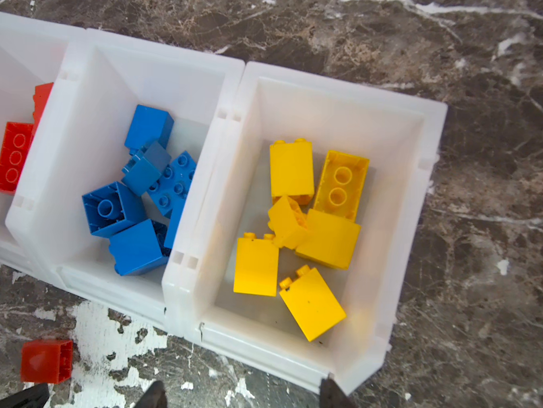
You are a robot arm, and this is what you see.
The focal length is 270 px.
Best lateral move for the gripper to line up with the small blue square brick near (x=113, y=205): left.
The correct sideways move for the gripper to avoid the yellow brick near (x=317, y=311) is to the left.
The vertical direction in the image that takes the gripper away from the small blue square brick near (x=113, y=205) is down.
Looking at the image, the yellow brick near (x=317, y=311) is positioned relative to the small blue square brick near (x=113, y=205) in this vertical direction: down.
